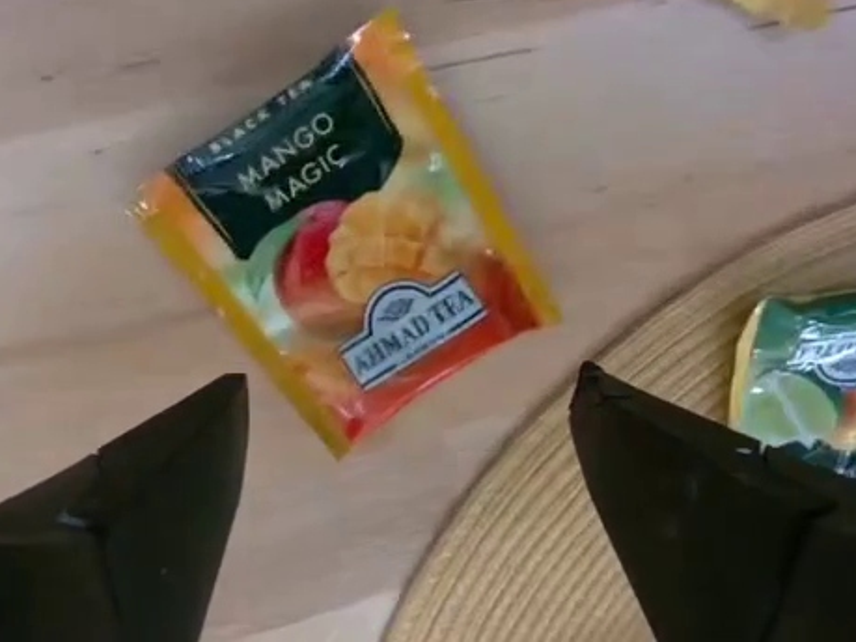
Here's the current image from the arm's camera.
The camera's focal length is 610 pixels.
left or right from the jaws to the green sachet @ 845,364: Right
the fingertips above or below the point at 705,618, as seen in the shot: Above
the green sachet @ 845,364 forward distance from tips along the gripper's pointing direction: 2 in
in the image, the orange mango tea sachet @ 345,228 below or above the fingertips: Above
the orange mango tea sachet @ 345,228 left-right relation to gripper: Left
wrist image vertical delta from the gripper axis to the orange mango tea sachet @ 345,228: Up: 1 in
